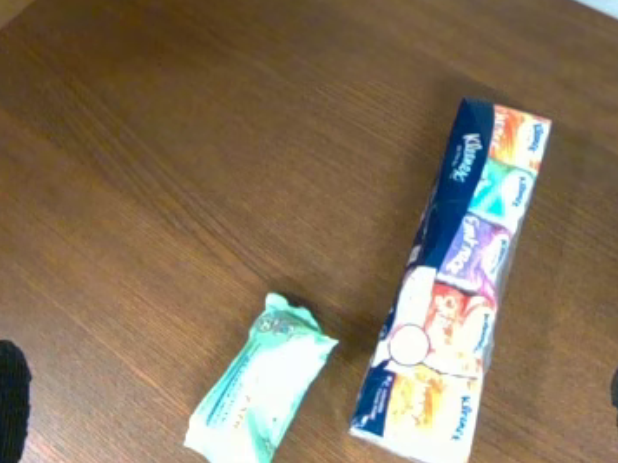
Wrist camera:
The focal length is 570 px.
**Is the colourful tissue multipack located at x=424, y=377 positioned to the left or right of the gripper in this frame?
A) left B) right**
B) right

**Horizontal alignment with the small teal packet located at x=240, y=422 requires moving which way, left or right?
A) right B) left**
B) left

**Along the approach axis only, how far from the fingertips to the colourful tissue multipack located at x=424, y=377?
A) 13.5 cm B) 27.6 cm C) 19.3 cm**
C) 19.3 cm

